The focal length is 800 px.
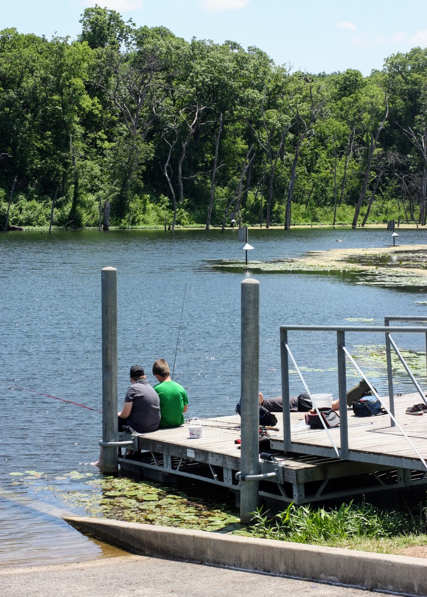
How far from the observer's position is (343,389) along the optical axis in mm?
7328

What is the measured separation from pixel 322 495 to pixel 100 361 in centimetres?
1090

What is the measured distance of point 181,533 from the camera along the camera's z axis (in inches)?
242

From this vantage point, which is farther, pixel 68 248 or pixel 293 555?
pixel 68 248

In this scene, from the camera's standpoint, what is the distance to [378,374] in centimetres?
1555

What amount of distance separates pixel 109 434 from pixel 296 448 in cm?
286

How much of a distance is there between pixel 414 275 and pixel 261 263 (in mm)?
11367

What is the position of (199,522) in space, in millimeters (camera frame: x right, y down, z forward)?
(-138, 2243, 7984)

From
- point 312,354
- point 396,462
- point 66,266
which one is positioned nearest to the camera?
point 396,462

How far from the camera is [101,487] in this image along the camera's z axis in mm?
9406

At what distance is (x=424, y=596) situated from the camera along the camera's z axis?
468 centimetres

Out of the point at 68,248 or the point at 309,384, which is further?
the point at 68,248

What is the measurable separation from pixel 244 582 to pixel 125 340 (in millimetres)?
15695

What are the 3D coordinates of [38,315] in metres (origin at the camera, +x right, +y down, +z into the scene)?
(-5.55, 0.55, 25.41)

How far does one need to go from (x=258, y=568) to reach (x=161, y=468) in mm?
3712

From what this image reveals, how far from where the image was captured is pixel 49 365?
56.9 feet

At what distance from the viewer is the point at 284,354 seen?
7684 millimetres

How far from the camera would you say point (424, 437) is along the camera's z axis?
23.9 ft

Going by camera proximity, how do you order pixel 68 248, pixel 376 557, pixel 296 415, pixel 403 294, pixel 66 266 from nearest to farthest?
1. pixel 376 557
2. pixel 296 415
3. pixel 403 294
4. pixel 66 266
5. pixel 68 248

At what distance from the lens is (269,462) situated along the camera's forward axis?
7523 millimetres

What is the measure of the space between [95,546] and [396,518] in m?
2.72

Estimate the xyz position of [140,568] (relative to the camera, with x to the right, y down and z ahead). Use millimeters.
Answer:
(-543, 2019, 5973)

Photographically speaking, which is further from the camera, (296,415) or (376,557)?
(296,415)
